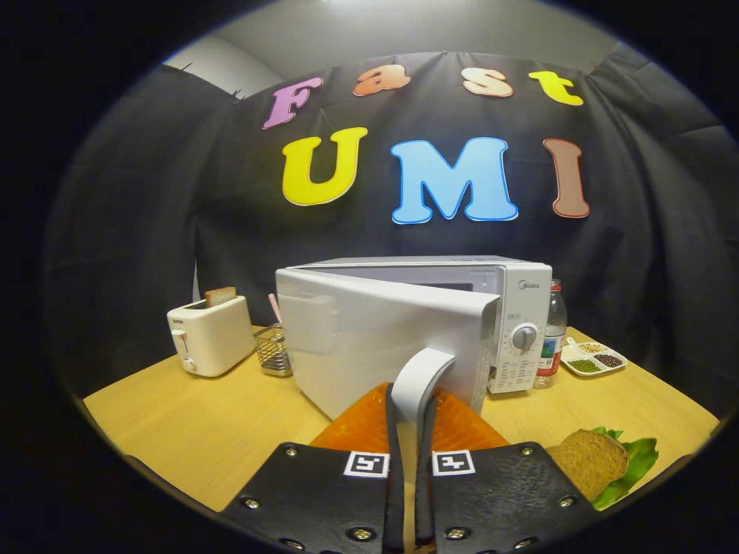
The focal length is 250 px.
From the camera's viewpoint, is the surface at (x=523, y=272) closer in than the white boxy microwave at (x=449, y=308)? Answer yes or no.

No.

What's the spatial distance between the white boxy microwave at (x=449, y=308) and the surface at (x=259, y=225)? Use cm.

83.5 cm.

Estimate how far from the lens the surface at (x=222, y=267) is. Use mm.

861 mm.

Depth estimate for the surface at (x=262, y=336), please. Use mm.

509 mm.

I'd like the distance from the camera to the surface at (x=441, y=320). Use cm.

12.3 cm.

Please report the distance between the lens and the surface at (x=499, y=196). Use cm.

57.3 cm.

